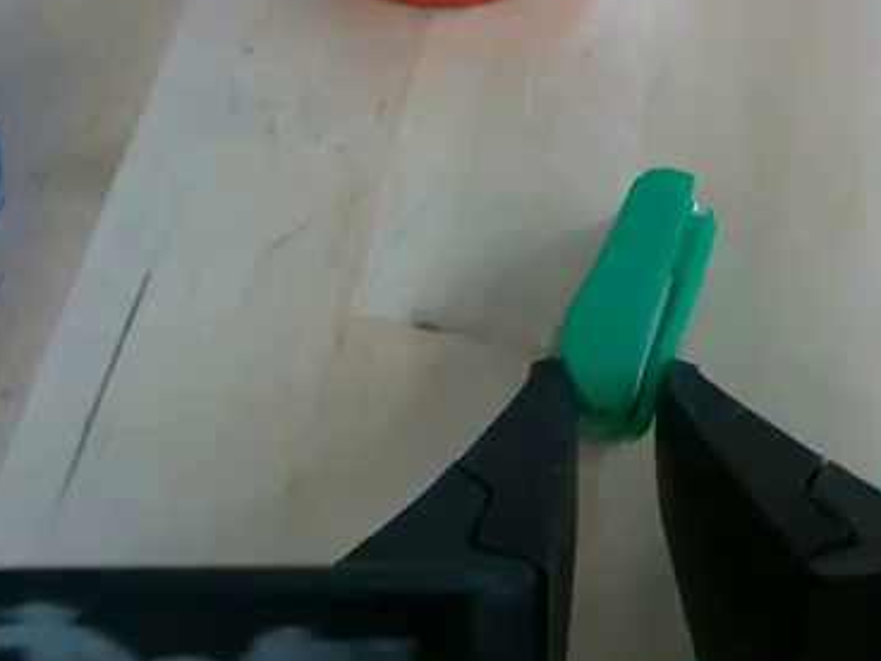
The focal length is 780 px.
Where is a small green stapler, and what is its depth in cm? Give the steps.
Position in the image: (638, 302)
Opposite edges: (585, 430), (681, 172)
Size in the image = √((681 - 585)² + (430 - 172)²) = 275 px
True size ≈ 4.0 cm
Depth = focal length · true size / size in the image = 780 · 4.0 / 275 = 11.3 cm
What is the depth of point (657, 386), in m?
0.10
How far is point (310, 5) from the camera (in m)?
0.14
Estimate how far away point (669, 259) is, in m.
0.11
